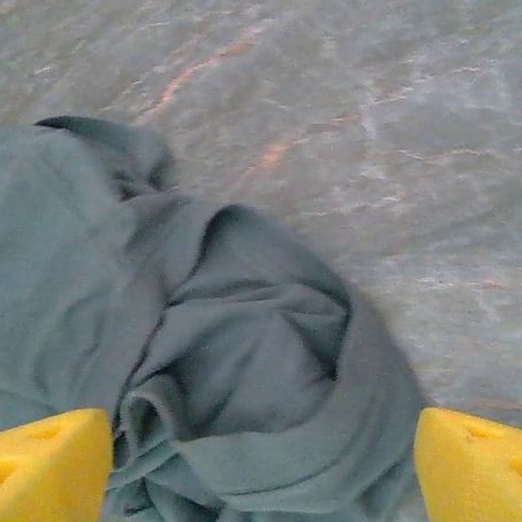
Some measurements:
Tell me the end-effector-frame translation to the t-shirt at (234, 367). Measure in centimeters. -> left: 1.3 centimeters; down: 6.6 centimeters; forward: 10.0 centimeters
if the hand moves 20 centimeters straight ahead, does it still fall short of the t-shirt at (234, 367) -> no
